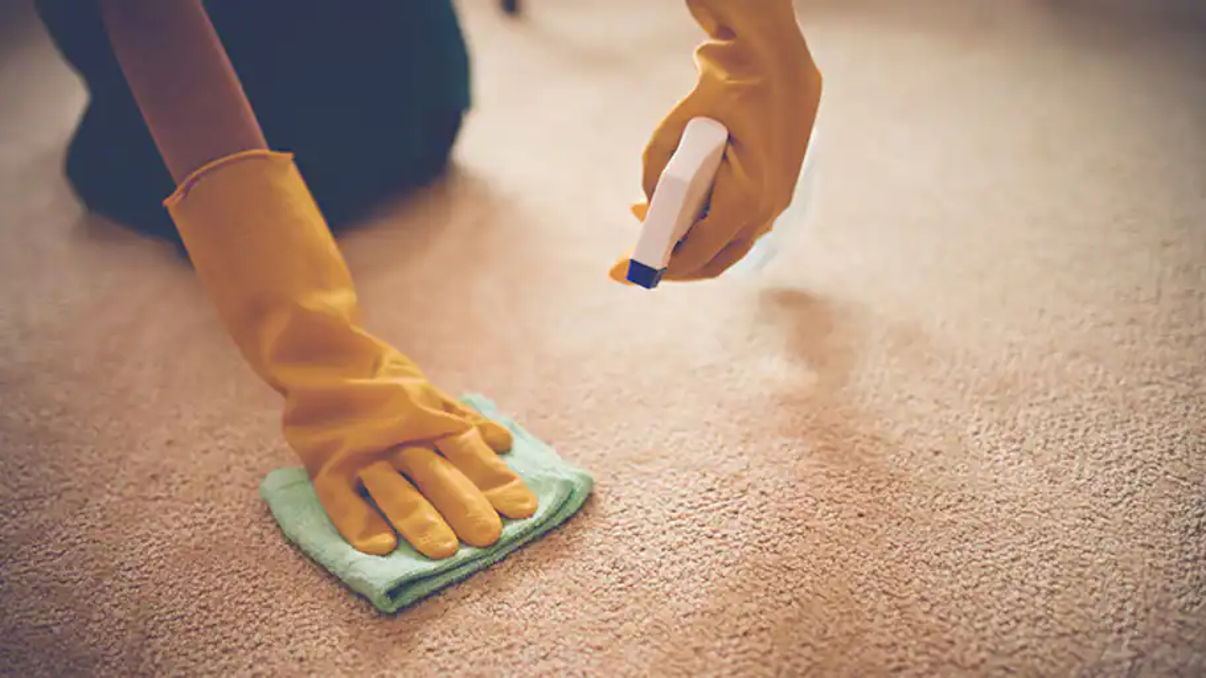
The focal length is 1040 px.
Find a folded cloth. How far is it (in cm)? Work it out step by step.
Position in the image: (405, 561)
Edges: (302, 550), (593, 487)
Apparent span = sqrt((593 - 302)^2 + (550 - 487)^2) = 298 px
Actual span: about 17.3 cm
Distance from the camera = focal length * actual span / apparent span = 1040 * 17.3 / 298 = 60.4 cm
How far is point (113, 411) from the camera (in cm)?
71.7
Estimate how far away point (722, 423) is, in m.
0.677
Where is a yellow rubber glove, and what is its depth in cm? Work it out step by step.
Position in the image: (340, 369)
Edges: (197, 171), (471, 543)
Apparent span = sqrt((471 - 197)^2 + (543 - 171)^2) = 462 px
Actual span: about 27.6 cm
Distance from the camera = focal length * actual span / apparent span = 1040 * 27.6 / 462 = 62.1 cm
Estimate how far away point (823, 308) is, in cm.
76.6
